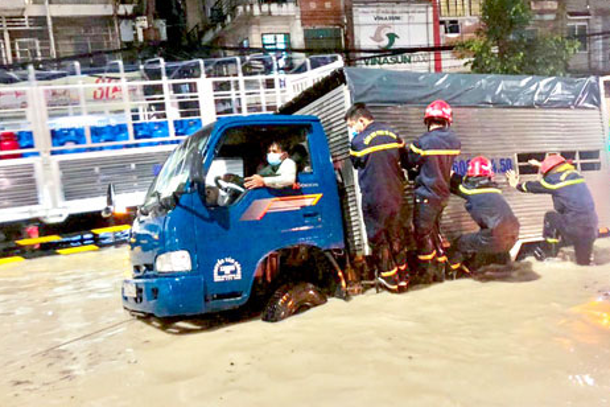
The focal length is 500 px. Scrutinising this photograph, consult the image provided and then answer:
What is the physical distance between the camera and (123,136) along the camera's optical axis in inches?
352

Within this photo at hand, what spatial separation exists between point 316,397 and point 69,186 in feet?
23.0

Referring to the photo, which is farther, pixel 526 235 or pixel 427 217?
pixel 526 235

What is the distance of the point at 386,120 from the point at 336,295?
6.00 feet

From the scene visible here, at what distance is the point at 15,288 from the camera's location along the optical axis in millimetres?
6809

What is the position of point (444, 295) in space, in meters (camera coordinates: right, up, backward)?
(1.38, -0.91, -4.86)

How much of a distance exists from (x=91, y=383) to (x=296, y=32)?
62.2 feet

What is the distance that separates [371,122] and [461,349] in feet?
7.33

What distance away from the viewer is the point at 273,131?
472 cm

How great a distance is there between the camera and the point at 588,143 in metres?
6.27

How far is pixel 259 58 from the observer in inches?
436

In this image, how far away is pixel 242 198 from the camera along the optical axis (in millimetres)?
4185

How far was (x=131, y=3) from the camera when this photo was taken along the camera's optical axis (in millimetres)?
21829

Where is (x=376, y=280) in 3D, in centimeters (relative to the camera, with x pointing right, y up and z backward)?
(72, -77, -495)

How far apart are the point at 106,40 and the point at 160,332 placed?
20.2 metres

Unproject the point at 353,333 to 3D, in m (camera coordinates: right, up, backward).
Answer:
(0.39, -1.04, -3.96)

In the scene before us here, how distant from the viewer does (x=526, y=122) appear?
19.1 ft

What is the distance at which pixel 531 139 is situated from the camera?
586 centimetres

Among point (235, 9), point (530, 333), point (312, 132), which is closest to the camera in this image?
point (530, 333)

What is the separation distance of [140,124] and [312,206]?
5.71 meters

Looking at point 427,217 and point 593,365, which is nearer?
point 593,365

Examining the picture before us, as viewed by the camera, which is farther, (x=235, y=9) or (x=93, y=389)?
(x=235, y=9)

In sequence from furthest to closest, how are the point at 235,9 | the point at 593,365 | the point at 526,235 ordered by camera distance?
the point at 235,9 > the point at 526,235 > the point at 593,365
